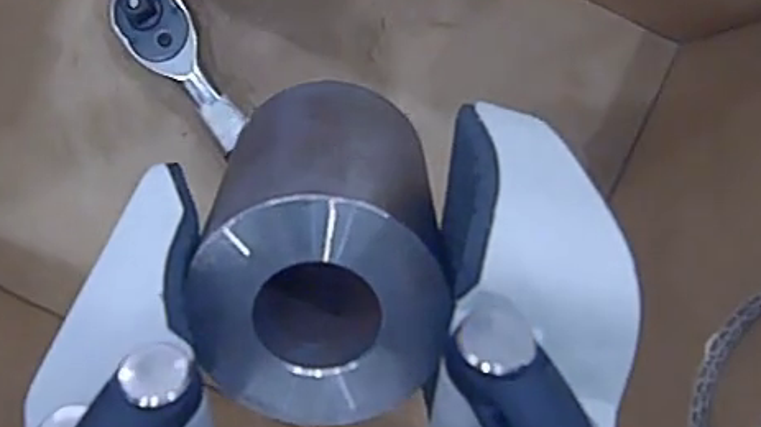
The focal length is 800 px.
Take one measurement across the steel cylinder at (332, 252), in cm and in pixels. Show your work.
Actual span ≈ 5.2 cm
Opposite edges: (278, 417), (384, 99)
Span in pixels = √((384 − 278)² + (417 − 99)²) = 335 px
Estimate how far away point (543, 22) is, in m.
0.33
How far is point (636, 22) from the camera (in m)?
0.33
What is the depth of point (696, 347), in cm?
22.2
